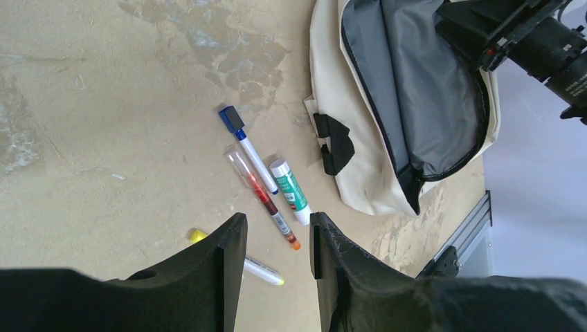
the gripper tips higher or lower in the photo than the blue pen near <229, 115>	lower
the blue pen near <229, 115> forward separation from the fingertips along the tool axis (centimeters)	14.2
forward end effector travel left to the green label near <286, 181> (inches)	4.8
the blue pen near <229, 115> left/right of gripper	left
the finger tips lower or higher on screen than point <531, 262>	higher
